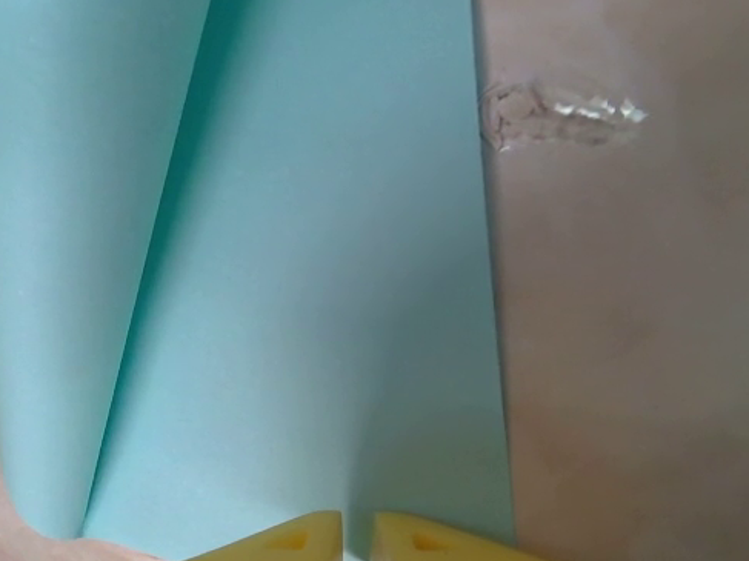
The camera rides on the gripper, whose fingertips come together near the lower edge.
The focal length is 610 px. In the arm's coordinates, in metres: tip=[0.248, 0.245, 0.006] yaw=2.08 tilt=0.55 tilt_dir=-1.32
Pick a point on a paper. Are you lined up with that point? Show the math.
Paper: pixel (316, 289)
Going straight down, the gripper lands at: (364, 539)
Offset right in the picture ≈ -0.006 m
Offset up in the picture ≈ 0.040 m
Picture right, in the arm's axes = (cos(yaw), sin(yaw)) = (cos(2.08), sin(2.08)) = (-0.487, 0.873)
Picture up, in the arm's axes = (-sin(yaw), cos(yaw)) = (-0.873, -0.487)
Move = offset right * picture right + offset up * picture up = -0.006 * (-0.487, 0.873) + 0.040 * (-0.873, -0.487) = (-0.032, -0.025) m
Target = tip + move = (0.248, 0.245) + (-0.032, -0.025) = (0.216, 0.220) m
Length of the move = sqrt((-0.032)^2 + (-0.025)^2) = 0.041 m
Lined up (within 0.02 m)? 0.041 >= 0.02, so no
